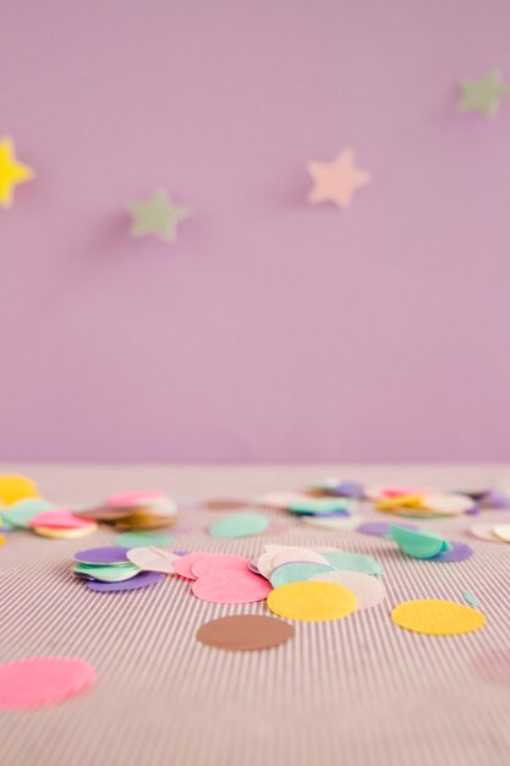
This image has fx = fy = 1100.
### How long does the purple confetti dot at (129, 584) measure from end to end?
Approximately 0.9 inches.

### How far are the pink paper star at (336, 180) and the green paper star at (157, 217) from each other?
About 3.9 inches apart.

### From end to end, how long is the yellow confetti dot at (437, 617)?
Probably 1.0 inches.

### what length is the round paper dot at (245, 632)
About 1.0 inches.

